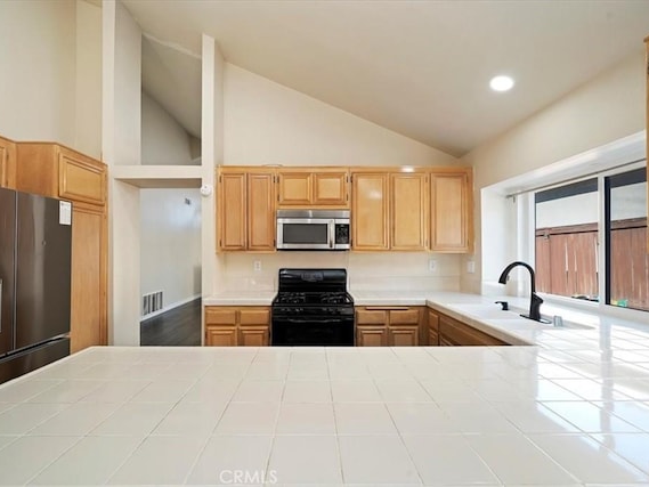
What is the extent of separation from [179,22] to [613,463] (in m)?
3.83

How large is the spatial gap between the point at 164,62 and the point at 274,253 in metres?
2.62

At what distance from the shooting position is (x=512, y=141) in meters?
2.69

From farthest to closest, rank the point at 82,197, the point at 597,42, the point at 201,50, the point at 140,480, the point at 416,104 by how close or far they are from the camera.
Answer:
the point at 201,50
the point at 416,104
the point at 82,197
the point at 597,42
the point at 140,480

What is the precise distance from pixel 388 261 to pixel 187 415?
9.78 ft

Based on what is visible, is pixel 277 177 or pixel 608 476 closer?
pixel 608 476

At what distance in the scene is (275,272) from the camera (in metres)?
3.52

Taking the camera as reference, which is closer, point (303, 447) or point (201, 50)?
point (303, 447)

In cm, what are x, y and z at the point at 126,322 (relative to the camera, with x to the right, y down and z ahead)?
(-176, 70, 290)

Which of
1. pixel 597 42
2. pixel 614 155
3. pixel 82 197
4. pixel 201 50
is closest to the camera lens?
pixel 597 42

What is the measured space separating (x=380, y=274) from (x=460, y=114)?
5.55ft

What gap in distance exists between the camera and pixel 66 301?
2073 millimetres

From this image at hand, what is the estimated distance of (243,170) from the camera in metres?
3.16

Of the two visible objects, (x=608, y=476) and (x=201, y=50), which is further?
(x=201, y=50)

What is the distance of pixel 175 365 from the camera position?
46.2 inches

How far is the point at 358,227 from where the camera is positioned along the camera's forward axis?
327cm

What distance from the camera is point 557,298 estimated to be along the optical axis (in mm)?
2731

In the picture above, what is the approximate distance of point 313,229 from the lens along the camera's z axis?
3188 mm

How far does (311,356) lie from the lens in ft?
4.26

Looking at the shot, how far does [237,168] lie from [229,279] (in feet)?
3.83

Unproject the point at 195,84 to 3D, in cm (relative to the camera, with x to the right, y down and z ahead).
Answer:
(-169, -208, 433)

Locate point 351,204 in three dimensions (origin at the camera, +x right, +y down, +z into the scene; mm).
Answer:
(263, -378, 3269)

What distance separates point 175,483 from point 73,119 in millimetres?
3471
